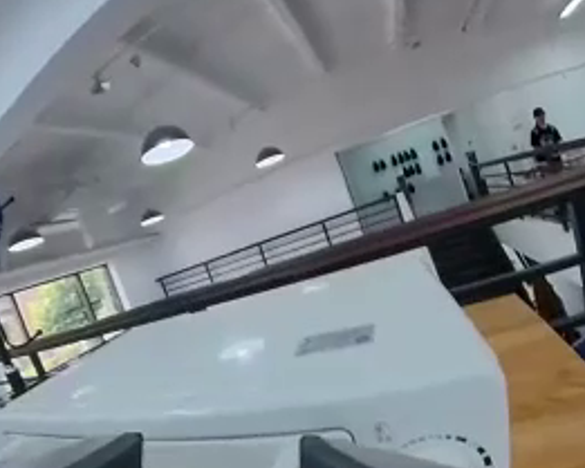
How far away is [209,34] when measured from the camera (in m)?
3.638

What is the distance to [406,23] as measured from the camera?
467.1 cm

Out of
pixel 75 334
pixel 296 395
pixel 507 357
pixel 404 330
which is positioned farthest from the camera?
pixel 75 334

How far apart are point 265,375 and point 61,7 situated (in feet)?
5.586

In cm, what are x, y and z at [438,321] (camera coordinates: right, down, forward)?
(8.3, 4.7, 18.5)

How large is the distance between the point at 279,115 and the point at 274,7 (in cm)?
237.4

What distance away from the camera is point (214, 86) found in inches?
178.97

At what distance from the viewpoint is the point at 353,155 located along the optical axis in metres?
6.335

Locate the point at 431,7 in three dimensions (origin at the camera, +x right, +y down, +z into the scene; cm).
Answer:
(201.6, -314.8, 433.8)

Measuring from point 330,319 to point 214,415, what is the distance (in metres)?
0.105

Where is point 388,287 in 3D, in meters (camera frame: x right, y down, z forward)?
(0.081, 0.044, 0.282)

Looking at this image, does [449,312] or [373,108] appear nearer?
[449,312]

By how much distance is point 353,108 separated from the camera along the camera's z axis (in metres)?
5.774

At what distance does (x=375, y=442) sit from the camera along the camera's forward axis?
137 mm

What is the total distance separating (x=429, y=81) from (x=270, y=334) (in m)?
6.264

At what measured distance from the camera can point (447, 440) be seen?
0.423 feet

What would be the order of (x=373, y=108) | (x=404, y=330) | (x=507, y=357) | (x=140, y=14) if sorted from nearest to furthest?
(x=404, y=330)
(x=507, y=357)
(x=140, y=14)
(x=373, y=108)

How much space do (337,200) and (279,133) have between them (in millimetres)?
1586

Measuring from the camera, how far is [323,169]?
6.169m

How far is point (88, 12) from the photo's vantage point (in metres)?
1.072

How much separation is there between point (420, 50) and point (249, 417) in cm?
640.8

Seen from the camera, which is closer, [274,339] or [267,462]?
[267,462]

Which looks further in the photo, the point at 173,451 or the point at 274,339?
the point at 274,339
